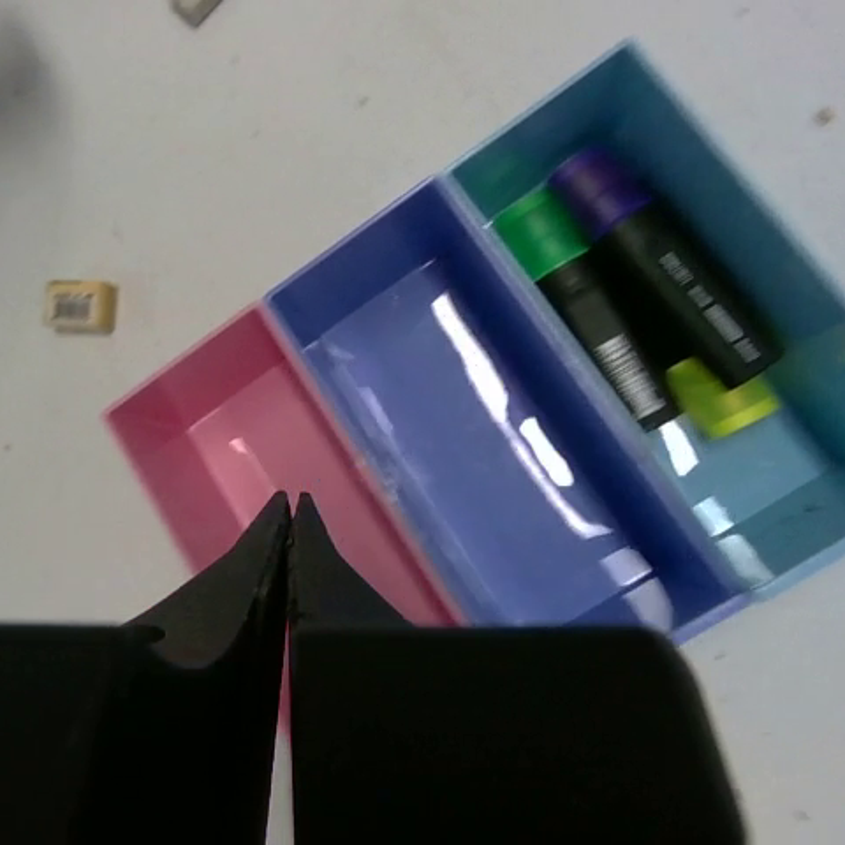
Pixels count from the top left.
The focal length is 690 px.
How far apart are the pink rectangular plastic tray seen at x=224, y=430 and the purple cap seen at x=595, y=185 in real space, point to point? About 18.4 cm
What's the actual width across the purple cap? About 2.6 cm
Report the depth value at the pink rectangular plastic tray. About 31.6 cm
